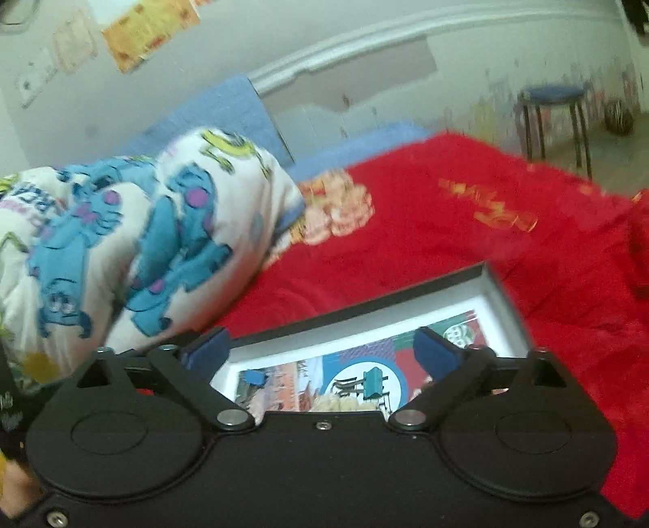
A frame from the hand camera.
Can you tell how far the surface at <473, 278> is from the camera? 268mm
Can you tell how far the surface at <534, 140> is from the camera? 1109mm
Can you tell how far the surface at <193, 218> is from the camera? 404mm
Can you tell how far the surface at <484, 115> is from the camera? 1134mm
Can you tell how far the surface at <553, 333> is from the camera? 198mm
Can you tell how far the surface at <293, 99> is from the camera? 1035mm
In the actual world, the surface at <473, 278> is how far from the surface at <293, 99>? 1012mm
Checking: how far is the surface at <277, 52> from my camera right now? 937mm
